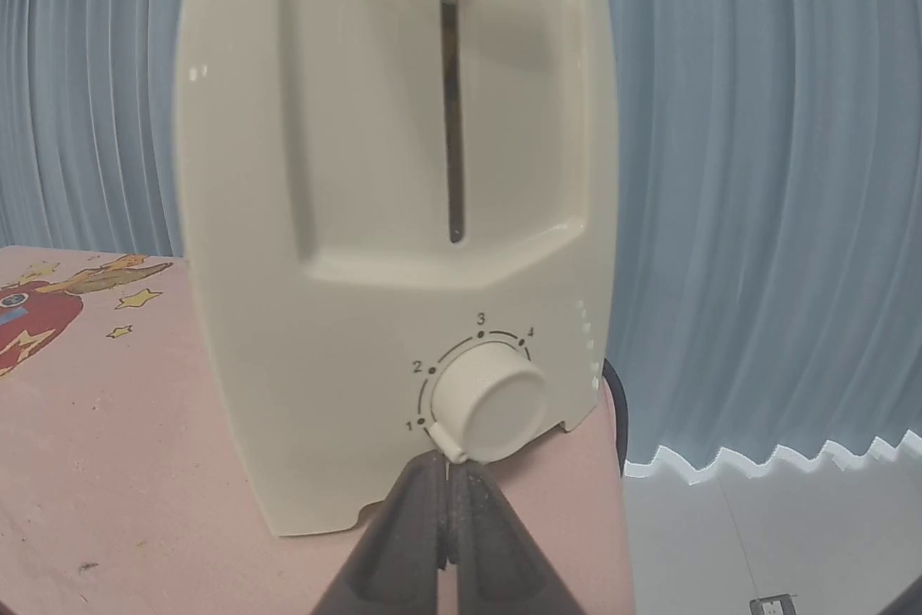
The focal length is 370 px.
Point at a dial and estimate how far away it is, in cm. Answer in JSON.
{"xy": [486, 401], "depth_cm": 8.4}
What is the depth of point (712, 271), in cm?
70.7
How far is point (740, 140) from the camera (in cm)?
60.1
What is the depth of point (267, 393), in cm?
7.4
